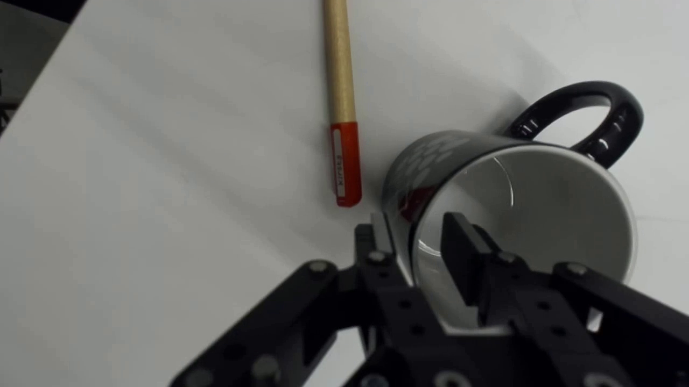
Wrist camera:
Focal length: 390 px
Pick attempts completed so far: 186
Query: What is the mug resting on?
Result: A white surface
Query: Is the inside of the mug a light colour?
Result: Yes, the inside of the mug is a light colour.
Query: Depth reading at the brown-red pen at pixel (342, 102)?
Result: 0.214 m
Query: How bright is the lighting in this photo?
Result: Rather dim
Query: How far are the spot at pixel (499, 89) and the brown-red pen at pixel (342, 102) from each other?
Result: 0.090 m
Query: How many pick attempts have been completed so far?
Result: 186 pick attempts
